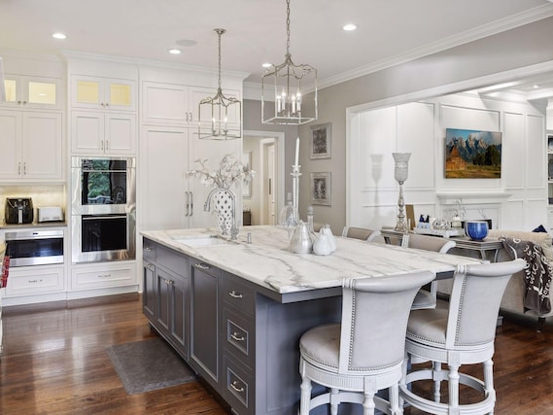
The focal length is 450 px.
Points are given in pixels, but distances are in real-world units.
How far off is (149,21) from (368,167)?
3.50 meters

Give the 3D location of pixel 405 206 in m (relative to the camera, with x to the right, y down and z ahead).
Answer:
(1.81, -0.01, 6.32)

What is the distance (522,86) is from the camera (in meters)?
7.26

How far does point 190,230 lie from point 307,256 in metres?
1.76

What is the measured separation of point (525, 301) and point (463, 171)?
3.54 meters

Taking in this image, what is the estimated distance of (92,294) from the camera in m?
5.28

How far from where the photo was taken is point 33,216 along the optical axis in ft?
17.0

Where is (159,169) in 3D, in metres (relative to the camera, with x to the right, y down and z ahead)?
(-1.45, -0.47, 5.54)

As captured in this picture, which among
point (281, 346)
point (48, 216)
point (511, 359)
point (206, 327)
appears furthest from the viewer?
point (48, 216)

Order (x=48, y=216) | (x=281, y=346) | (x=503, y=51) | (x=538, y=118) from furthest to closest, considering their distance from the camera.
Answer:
(x=538, y=118) → (x=48, y=216) → (x=503, y=51) → (x=281, y=346)

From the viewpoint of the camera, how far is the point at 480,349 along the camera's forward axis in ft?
7.22

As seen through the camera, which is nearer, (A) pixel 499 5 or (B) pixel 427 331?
(B) pixel 427 331

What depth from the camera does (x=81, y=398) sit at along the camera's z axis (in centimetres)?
271

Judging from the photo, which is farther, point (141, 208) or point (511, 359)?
point (141, 208)

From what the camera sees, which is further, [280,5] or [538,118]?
[538,118]

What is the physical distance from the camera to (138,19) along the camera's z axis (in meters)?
4.09

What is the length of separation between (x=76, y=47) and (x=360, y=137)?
3.68 m

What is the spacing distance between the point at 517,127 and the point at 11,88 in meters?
7.74

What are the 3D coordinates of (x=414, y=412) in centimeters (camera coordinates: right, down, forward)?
(78, 116, 255)

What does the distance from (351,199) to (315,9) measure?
2.86m

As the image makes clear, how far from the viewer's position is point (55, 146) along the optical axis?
16.9ft

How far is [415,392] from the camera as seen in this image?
9.12ft

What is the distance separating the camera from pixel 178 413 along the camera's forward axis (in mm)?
2535
